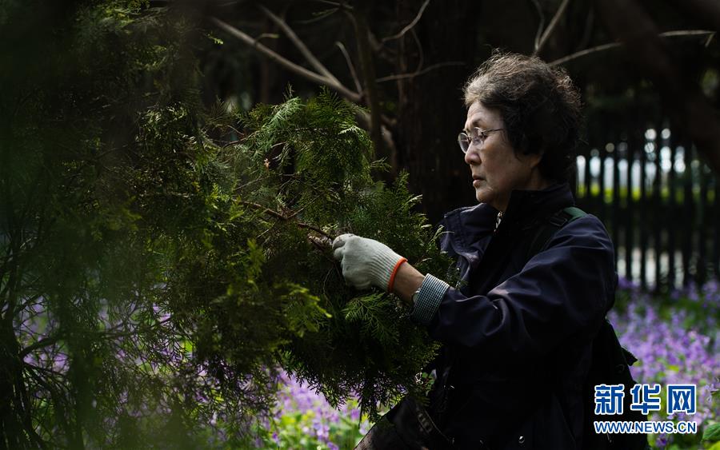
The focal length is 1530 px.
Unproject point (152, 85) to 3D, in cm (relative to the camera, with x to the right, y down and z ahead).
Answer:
(-55, -37, 405)

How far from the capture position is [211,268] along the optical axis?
4.04 metres

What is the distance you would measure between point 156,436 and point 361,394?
0.74 meters

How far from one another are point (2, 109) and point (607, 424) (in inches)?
77.9

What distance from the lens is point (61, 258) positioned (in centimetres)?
392

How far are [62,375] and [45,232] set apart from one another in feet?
1.34

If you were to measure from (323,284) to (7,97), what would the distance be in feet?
3.55

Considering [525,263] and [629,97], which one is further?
[629,97]

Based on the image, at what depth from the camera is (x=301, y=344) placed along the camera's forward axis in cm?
417

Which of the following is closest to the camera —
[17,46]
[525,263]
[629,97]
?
[17,46]

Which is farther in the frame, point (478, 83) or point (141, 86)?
point (478, 83)

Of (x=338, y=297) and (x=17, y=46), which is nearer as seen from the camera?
(x=17, y=46)

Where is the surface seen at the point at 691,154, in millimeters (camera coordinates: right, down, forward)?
(4185, -888, 19266)

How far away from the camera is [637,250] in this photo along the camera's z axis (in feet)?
95.5

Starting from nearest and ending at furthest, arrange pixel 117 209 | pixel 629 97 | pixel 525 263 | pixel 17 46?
1. pixel 17 46
2. pixel 117 209
3. pixel 525 263
4. pixel 629 97

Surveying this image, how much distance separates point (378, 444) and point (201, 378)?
94cm

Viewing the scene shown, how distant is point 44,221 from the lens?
4000 mm

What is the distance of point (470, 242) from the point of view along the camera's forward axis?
513cm

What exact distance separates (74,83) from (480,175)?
5.30 ft

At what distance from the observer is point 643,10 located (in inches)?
54.4

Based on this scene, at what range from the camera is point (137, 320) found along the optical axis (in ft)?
13.8

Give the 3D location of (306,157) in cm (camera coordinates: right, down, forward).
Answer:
(-16, -20, 460)

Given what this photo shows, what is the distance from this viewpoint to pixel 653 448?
302 inches
